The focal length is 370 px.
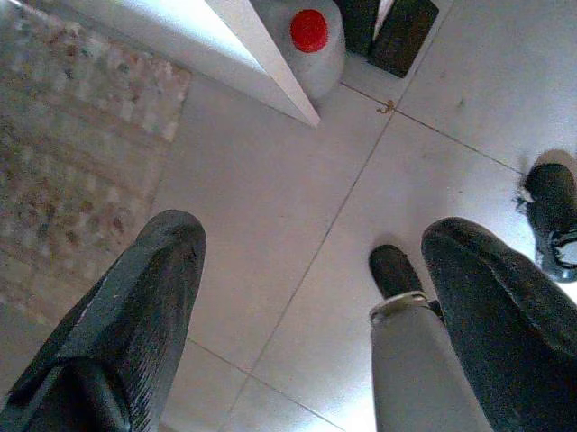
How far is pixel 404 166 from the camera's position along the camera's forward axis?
63.2 centimetres

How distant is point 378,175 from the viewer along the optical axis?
0.643 metres

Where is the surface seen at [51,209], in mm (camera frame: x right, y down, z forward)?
(-536, -13, 816)

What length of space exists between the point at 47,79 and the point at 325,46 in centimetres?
66.2

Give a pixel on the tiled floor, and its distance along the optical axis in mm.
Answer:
(270, 198), 690 mm

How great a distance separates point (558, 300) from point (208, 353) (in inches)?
31.14

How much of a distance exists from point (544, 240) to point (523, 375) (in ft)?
1.908

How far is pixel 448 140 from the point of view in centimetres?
61.2

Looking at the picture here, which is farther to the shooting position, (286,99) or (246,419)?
(246,419)

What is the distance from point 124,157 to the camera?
0.754m

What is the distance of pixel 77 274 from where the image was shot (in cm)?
82.7

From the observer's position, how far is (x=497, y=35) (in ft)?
1.894

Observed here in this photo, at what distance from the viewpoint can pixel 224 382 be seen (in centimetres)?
77.4

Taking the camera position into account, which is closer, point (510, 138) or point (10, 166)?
point (510, 138)

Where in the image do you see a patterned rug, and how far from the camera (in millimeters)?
(63,154), 790 millimeters

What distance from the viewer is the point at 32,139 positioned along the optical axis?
804mm

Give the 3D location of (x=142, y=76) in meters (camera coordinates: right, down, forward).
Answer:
(-0.292, -0.271, 0.717)

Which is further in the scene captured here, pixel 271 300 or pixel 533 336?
pixel 271 300

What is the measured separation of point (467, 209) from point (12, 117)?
0.958m
